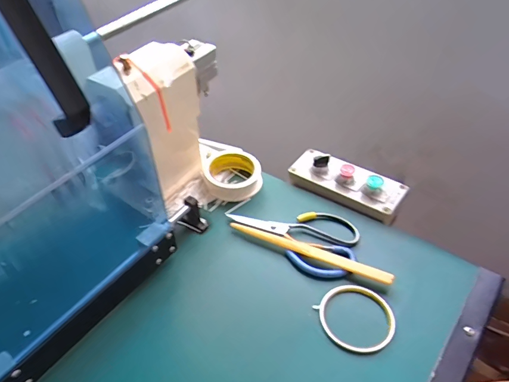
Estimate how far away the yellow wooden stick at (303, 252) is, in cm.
51.9
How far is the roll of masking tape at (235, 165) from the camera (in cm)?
63.1
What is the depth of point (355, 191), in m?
0.579
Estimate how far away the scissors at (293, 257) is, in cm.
55.1
